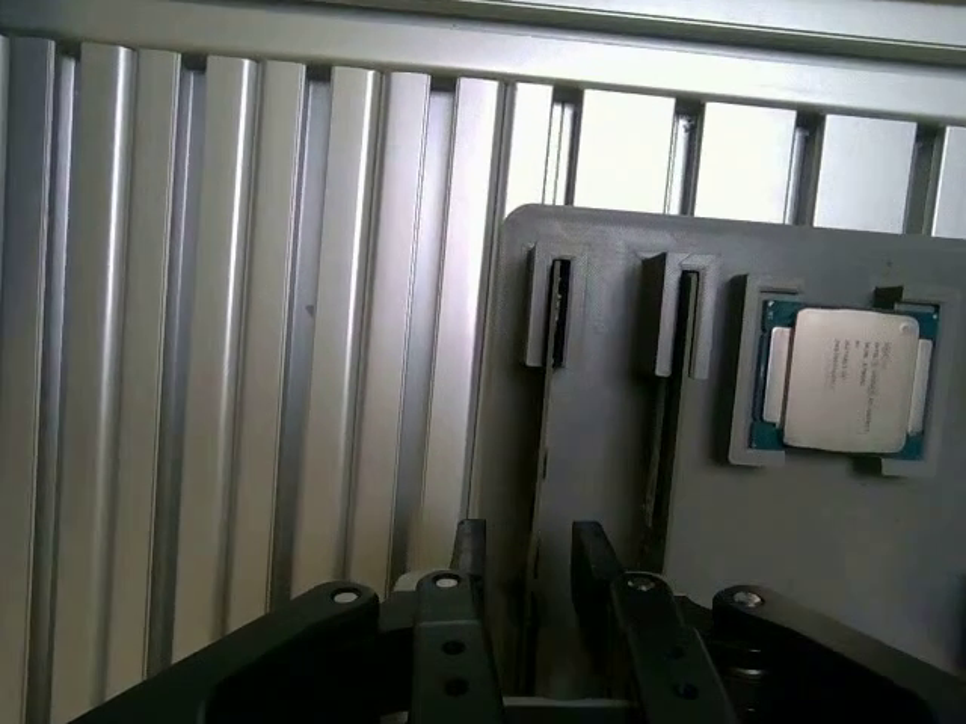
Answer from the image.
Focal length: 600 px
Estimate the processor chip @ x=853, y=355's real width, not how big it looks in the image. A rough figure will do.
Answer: 4 cm or so.
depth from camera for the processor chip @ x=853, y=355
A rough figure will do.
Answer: Approximately 17 cm.
